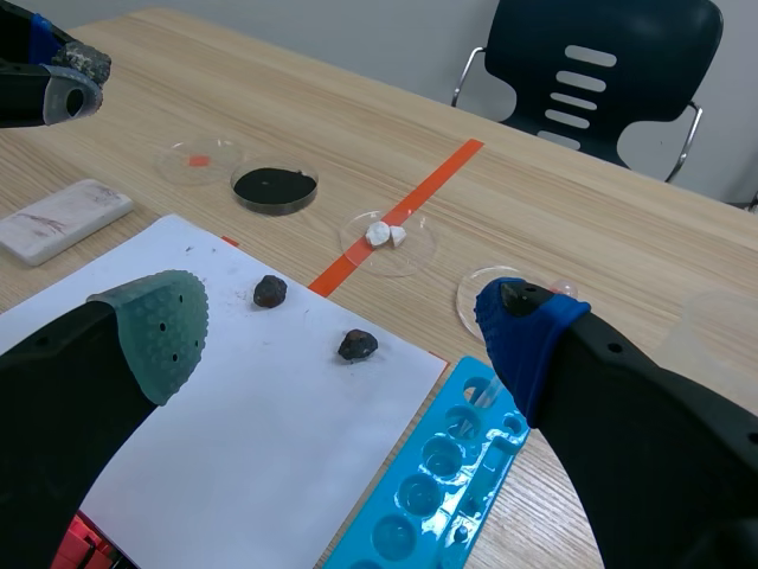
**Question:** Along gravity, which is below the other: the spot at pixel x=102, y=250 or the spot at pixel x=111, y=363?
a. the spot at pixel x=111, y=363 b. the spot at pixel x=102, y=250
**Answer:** b

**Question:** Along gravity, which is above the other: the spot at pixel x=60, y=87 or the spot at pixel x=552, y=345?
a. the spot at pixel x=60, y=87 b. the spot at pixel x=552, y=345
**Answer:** b

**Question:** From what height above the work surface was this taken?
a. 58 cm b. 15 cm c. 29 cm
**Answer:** c

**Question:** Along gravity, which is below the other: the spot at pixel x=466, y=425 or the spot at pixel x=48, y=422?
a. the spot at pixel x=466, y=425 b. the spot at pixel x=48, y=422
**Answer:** a

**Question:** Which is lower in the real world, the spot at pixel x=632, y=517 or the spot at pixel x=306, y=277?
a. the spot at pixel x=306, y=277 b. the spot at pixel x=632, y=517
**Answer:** a

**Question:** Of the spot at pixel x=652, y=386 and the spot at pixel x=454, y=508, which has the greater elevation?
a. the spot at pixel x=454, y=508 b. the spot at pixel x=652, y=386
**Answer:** b

